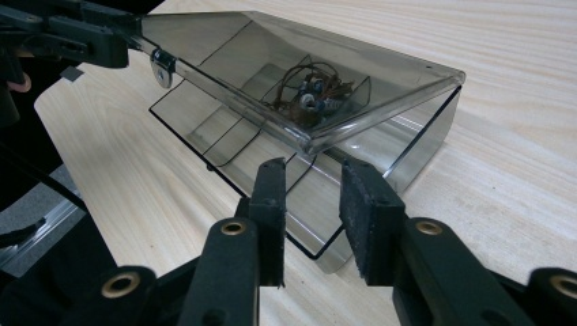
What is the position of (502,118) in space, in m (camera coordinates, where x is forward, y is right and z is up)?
(0.189, 0.139, 0.028)

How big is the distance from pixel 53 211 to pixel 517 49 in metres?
1.62

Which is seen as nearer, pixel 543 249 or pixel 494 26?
pixel 543 249

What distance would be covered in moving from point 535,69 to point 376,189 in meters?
0.20

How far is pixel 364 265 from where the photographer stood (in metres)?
0.08

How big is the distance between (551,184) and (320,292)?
14.0 centimetres

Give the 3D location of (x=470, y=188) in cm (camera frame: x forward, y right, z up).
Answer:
(17.2, 10.7, -1.5)

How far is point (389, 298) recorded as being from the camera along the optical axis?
154 mm

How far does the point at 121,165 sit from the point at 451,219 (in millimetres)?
275

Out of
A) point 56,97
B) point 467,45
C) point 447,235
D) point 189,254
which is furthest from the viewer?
point 56,97

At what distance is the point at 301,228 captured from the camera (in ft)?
0.62

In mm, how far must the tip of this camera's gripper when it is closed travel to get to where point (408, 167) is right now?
77

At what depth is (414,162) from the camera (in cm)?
16.5

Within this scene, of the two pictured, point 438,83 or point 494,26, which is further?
point 494,26

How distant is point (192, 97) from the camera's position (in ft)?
0.83

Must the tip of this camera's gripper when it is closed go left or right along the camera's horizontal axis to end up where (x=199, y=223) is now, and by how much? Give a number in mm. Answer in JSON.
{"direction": "left", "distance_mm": 73}

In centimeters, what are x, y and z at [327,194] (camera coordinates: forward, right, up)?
(19.5, 2.6, -2.1)

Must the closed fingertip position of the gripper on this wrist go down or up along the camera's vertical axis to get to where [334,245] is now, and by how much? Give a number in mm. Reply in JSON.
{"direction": "down", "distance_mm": 32}

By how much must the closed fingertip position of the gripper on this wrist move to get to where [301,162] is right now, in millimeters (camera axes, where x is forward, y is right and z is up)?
(102, 1, 7)

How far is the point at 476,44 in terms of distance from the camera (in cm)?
22.9

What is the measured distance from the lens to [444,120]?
16.4 centimetres

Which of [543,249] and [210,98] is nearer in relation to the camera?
[543,249]

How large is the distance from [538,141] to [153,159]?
0.29m

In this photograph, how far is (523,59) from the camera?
21.0cm

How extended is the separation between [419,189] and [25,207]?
173.8 centimetres

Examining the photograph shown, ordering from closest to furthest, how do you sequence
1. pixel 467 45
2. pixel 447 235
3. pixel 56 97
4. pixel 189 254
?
pixel 447 235, pixel 189 254, pixel 467 45, pixel 56 97

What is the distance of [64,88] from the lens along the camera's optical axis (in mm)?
400
